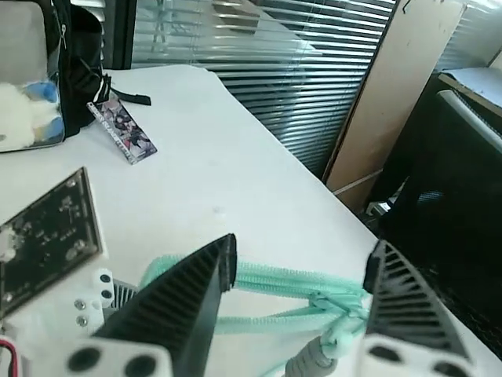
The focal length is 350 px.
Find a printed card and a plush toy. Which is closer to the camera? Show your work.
Printed card: pixel (121, 129), depth ~ 49.9 cm
Plush toy: pixel (23, 110), depth ~ 41.1 cm
Comparison: 41.1 < 49.9
Closer: plush toy
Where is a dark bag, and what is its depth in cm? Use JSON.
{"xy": [79, 64], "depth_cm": 44.3}
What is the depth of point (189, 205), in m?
0.47
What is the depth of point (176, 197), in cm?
47.4
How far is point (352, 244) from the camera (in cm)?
50.8
